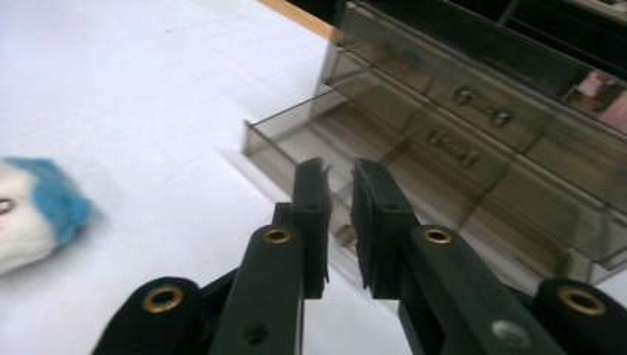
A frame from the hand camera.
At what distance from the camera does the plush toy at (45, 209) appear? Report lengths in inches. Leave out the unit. 5.7
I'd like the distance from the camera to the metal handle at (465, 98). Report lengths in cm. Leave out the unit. 19.9
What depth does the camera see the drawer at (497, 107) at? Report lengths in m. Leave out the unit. 0.190
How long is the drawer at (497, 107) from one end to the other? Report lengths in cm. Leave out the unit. 6.6
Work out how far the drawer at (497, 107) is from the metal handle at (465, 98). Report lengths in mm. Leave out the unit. 19
